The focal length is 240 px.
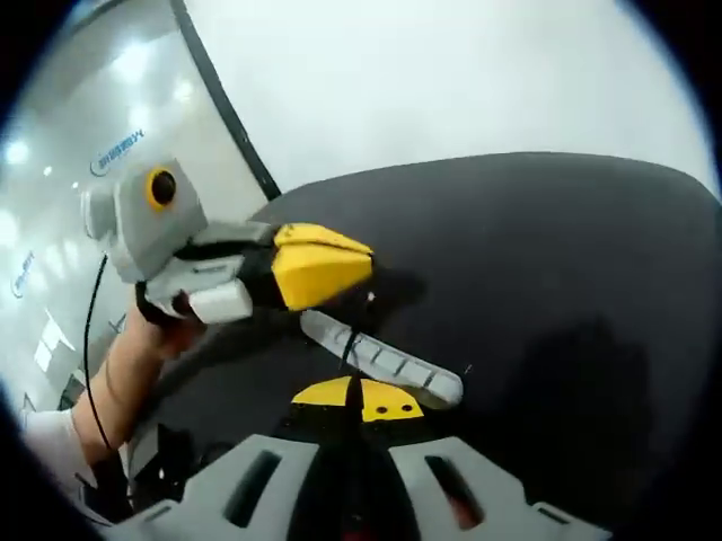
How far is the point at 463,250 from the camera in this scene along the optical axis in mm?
180

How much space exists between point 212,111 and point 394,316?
3.260 feet

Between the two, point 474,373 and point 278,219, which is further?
point 278,219

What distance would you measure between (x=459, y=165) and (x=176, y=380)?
1.660ft

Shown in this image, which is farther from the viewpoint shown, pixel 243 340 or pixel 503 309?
pixel 243 340

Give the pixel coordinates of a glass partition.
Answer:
(79, 135)

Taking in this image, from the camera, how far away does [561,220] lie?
0.149 metres

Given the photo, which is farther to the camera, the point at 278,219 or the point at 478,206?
the point at 278,219

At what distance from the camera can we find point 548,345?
0.090 metres

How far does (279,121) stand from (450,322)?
723 millimetres

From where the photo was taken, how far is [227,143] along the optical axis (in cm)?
72.6

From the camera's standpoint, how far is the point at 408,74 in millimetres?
313

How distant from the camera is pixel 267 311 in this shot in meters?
0.231

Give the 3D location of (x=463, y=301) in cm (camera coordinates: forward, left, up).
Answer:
(14.2, -6.6, -2.1)

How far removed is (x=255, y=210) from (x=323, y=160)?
1.371 ft

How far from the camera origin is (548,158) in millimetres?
242

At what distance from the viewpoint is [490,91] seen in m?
0.255

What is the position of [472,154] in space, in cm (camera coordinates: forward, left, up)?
(35.9, -20.2, 20.5)
